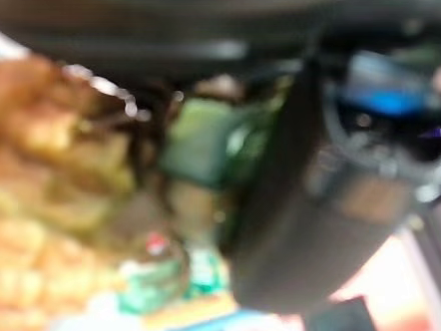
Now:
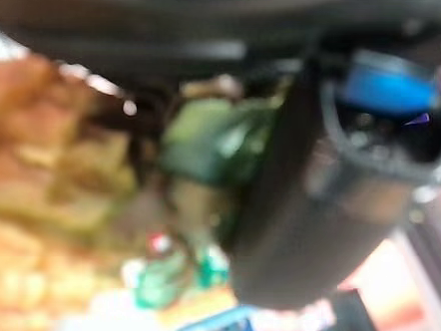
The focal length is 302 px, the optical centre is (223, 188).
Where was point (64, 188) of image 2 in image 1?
moved
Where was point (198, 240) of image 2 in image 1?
moved
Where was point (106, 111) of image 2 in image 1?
moved
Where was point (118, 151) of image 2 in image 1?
moved
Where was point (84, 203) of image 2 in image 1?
moved
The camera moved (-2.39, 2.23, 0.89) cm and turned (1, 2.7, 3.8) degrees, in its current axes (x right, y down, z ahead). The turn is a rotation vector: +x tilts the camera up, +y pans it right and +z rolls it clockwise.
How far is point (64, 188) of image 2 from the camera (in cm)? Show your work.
Match in image 1: it moved, so can't triangulate
Depth ≈ 8.1 cm
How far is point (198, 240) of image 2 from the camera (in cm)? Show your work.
Match in image 1: it moved, so can't triangulate
Depth ≈ 8.7 cm
